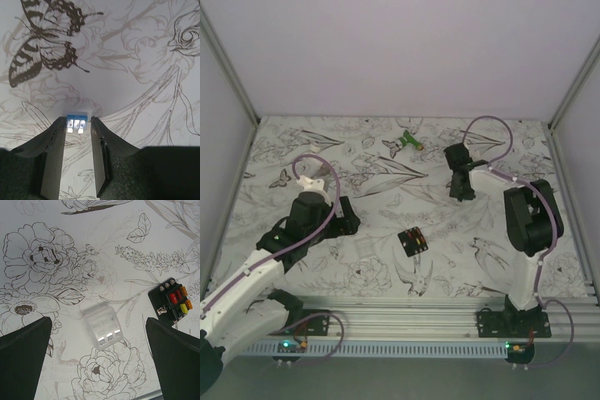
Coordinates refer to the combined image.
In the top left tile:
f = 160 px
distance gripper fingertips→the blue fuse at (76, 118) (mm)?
Something like 3 millimetres.

